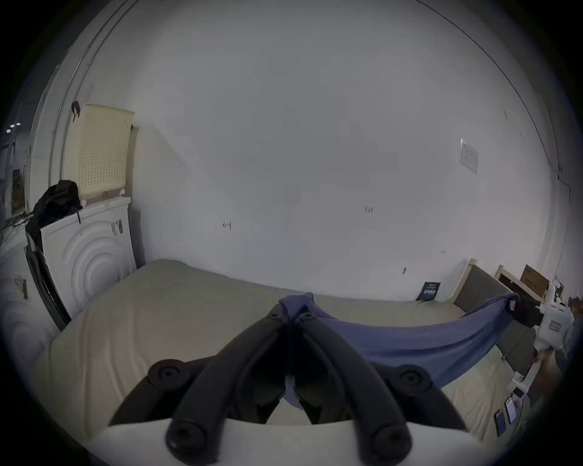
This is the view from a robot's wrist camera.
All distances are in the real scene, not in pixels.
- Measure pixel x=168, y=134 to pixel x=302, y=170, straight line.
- 72.6 cm
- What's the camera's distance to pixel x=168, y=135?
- 64.7 cm
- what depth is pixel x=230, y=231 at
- 79.1 cm
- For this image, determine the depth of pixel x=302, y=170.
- 69.8 cm
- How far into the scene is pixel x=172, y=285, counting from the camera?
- 64.2 cm
